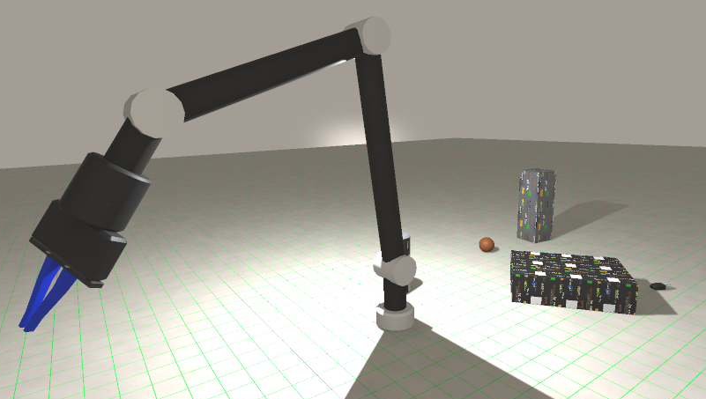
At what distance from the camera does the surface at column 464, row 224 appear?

149.8 centimeters

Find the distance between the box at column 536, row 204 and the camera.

123.2 centimeters

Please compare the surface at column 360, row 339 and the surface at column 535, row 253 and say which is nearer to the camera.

The surface at column 360, row 339

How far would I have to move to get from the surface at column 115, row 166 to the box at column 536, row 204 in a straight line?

111.5 centimeters

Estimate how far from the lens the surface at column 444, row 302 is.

87.7 centimeters

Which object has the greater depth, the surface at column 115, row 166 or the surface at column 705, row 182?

The surface at column 705, row 182

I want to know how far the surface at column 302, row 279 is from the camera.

102.6 centimeters

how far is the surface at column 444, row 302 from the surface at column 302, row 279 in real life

34.9 centimeters

